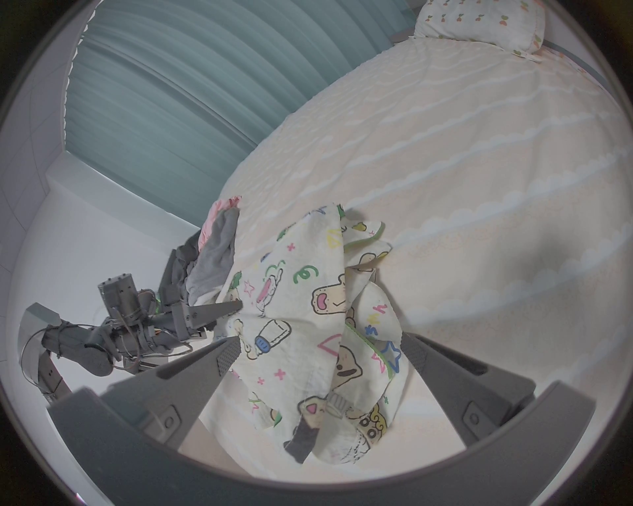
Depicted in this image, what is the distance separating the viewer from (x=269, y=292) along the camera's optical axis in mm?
163

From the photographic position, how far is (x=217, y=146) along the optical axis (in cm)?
125.3

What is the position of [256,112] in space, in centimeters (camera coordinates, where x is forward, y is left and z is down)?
(104.5, 46.7, -109.3)

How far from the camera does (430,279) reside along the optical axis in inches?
5.13

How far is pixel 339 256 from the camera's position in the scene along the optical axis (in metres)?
0.146

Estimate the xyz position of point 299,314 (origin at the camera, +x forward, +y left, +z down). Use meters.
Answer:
(0.140, 0.014, 0.052)

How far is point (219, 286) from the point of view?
40.4 cm

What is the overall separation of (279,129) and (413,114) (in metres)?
0.886

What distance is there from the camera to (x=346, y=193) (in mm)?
241

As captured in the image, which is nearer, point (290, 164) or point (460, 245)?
point (460, 245)

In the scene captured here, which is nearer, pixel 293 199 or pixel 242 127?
pixel 293 199

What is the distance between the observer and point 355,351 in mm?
128

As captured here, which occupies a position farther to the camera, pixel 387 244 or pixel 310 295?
pixel 387 244

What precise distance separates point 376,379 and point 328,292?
8.2 cm

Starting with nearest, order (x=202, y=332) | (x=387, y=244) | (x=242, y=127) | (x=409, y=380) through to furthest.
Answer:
(x=409, y=380), (x=387, y=244), (x=202, y=332), (x=242, y=127)

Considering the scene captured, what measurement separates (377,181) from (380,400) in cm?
24.4

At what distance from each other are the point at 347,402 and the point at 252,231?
395 millimetres

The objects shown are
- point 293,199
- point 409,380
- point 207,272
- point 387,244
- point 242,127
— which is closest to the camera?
point 409,380

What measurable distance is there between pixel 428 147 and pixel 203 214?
2.522m

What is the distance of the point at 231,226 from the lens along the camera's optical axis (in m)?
0.521

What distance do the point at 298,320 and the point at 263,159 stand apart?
808mm

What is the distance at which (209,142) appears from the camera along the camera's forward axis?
1199 millimetres

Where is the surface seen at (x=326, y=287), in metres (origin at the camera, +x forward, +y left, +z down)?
(0.141, -0.009, 0.028)
